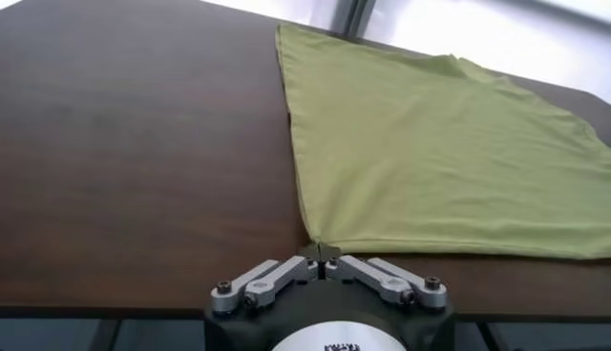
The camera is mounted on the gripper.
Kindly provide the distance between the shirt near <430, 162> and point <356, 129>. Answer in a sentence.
My estimate is 9.5 centimetres.
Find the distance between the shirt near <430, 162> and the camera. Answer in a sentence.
Its depth is about 37.1 centimetres.
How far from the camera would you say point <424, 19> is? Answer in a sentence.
I'd say 81.6 centimetres.
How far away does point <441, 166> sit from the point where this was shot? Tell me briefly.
About 37.2 centimetres from the camera.
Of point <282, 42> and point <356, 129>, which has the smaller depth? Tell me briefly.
Going with point <356, 129>.
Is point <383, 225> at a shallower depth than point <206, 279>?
No
